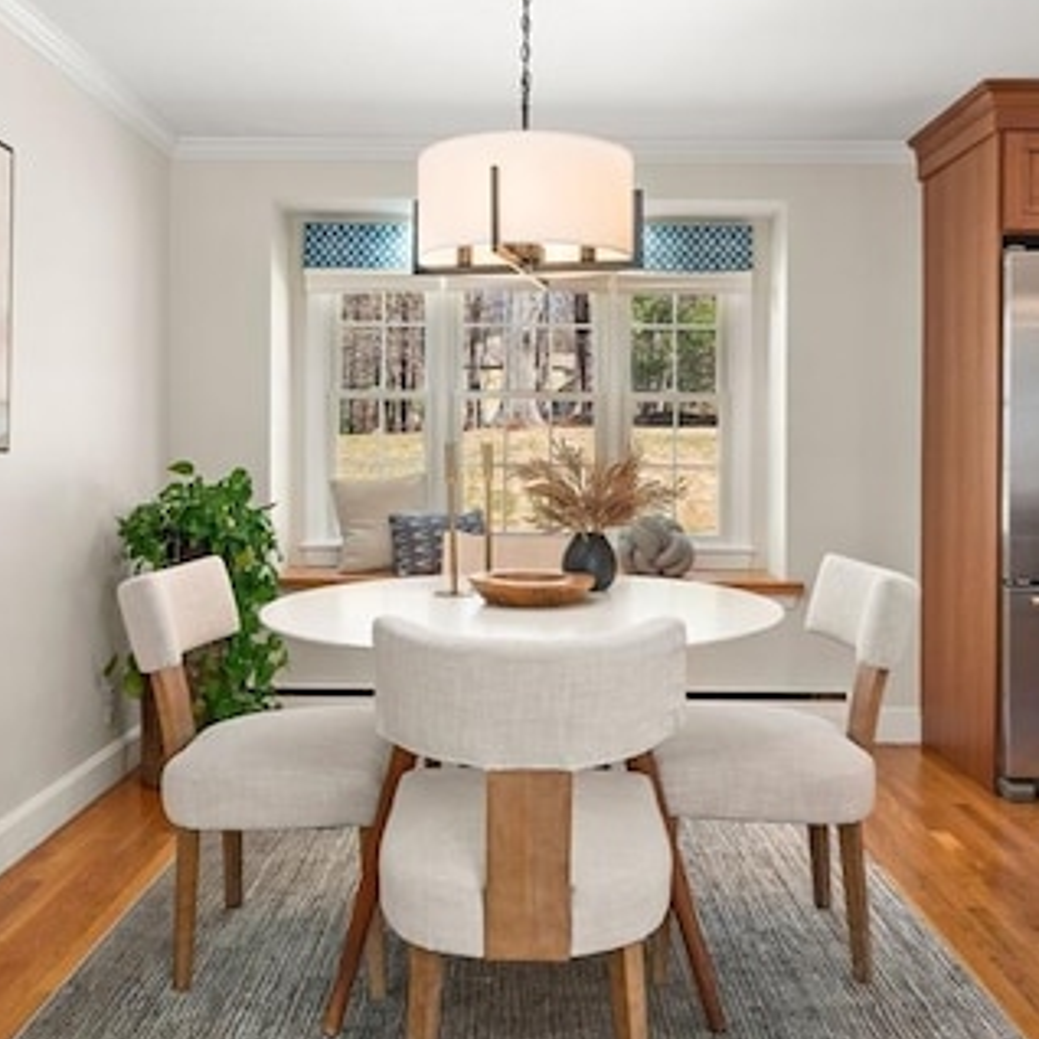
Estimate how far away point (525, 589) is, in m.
2.53
